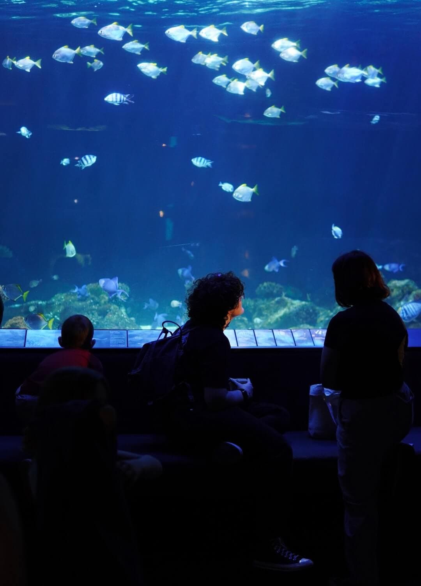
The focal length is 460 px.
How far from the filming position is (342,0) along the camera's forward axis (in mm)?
17688

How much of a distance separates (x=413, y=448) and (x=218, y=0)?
18.6 metres

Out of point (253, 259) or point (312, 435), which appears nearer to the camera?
point (312, 435)

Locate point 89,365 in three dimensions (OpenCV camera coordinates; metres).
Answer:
(-0.75, 0.45, 2.88)

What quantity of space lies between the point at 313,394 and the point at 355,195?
101 ft

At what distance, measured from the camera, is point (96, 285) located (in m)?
12.4

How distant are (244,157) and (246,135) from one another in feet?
13.5

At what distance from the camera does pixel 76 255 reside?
15500 mm

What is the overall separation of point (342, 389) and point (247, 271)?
64.2 feet

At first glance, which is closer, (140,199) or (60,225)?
(60,225)

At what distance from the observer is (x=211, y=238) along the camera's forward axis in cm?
2928

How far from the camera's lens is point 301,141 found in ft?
99.1

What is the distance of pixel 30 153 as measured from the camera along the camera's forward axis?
2559 cm

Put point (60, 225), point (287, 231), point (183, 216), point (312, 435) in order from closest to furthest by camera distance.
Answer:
point (312, 435)
point (60, 225)
point (287, 231)
point (183, 216)

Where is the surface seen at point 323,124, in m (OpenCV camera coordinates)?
(6.11, -9.13, 25.16)

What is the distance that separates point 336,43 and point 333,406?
23.9 meters

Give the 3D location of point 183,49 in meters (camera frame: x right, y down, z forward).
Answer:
(-1.38, -12.57, 24.03)

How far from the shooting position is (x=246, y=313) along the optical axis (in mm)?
14312

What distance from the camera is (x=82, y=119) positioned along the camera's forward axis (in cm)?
2403

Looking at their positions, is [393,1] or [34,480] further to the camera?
[393,1]

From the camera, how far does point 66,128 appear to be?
77.5ft

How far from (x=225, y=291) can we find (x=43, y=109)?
2630 cm

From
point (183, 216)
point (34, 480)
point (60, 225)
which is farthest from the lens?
point (183, 216)
